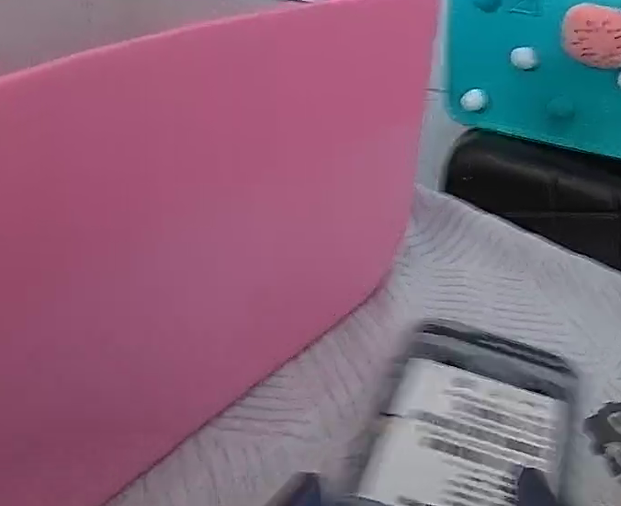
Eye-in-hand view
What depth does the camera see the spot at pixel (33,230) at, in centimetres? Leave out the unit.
12.2
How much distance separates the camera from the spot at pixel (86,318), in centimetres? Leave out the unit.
14.2
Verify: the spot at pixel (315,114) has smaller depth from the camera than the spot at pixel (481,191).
yes
